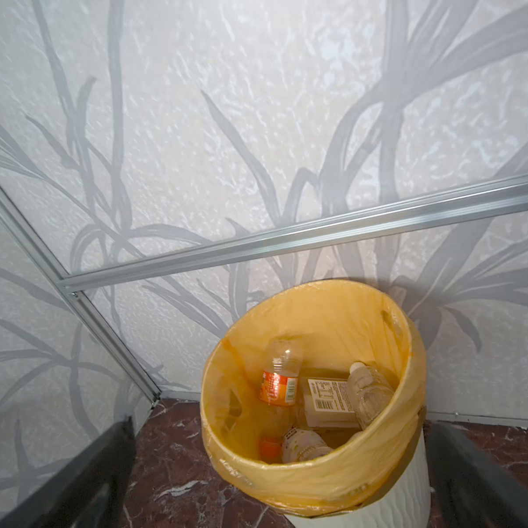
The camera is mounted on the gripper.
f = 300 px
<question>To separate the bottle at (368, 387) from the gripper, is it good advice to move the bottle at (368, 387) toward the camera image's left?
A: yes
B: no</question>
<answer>B: no</answer>
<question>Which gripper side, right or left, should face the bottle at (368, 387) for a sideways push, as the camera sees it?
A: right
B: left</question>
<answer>A: right</answer>
